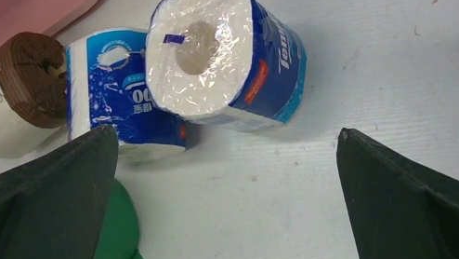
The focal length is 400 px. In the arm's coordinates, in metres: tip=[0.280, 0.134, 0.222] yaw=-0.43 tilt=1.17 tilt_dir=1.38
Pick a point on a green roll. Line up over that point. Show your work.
Green roll: pixel (117, 256)
Where the gripper would land: (357, 160)
Offset right in the image ≈ -0.234 m
Offset up in the image ≈ -0.091 m
Image right, in the arm's axes = (cos(yaw), sin(yaw)) = (cos(-0.43), sin(-0.43)) = (0.909, -0.417)
Image up, in the arm's axes = (-sin(yaw), cos(yaw)) = (0.417, 0.909)
Move = offset right · image right + offset up · image up = -0.234 · (0.909, -0.417) + (-0.091) · (0.417, 0.909) = (-0.251, 0.015) m
Goal = tip + move = (0.280, 0.134) + (-0.251, 0.015) = (0.029, 0.149) m
Distance to move = √((-0.251)² + 0.015²) = 0.251 m
Already lined up (within 0.02 m)? 0.251 ≥ 0.02, so no
